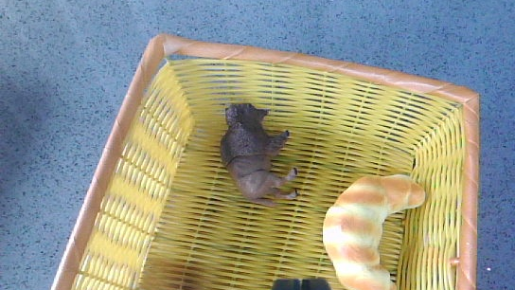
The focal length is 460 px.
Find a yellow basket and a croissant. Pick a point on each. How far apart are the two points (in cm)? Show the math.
Yellow basket: pixel (167, 228), depth ≈ 40.0 cm
Croissant: pixel (352, 231), depth ≈ 36.9 cm
Gap in the image plane ≈ 15.6 cm
Depth gap = 40.0 - 36.9 = 3.1 cm
Distance = √(gap in the image plane² + depth gap²) = √(15.6² + 3.1²) = 15.9 cm
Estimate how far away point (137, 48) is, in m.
0.483
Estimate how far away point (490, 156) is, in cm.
45.1
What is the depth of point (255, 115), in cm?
40.6
